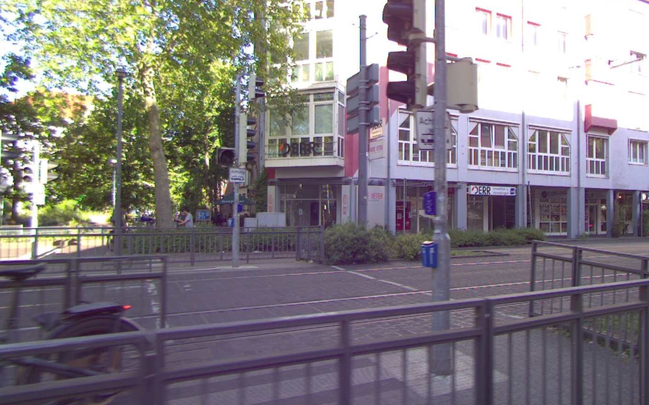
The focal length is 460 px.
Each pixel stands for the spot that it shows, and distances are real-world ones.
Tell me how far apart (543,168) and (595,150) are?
735 centimetres

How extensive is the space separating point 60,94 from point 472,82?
602 inches

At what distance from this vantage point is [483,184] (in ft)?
90.8

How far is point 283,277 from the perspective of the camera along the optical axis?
905cm

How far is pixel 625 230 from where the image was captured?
32.7m

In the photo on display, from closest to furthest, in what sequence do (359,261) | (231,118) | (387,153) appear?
(359,261) < (387,153) < (231,118)

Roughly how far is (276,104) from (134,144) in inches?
561

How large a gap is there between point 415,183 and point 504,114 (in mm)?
6133

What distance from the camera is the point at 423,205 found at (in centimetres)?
3050

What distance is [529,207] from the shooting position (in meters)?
29.6

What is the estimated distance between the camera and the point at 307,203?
31888 millimetres

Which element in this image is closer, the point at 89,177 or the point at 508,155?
the point at 508,155

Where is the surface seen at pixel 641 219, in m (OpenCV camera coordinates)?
(21.14, 1.12, 28.74)

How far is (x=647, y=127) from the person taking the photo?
29853mm

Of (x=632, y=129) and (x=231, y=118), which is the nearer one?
(x=632, y=129)

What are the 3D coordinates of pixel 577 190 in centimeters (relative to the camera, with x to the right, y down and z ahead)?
(1549, -71, 2675)

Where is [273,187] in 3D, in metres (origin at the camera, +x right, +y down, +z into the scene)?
(-2.42, -0.72, 22.47)

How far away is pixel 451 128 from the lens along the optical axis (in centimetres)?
397

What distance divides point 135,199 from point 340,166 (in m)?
16.7

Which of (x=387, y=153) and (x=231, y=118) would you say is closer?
(x=387, y=153)

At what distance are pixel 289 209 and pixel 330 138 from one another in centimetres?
756

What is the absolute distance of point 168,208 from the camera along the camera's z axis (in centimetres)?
1730

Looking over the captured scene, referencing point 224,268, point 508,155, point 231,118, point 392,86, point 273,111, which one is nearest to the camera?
point 392,86
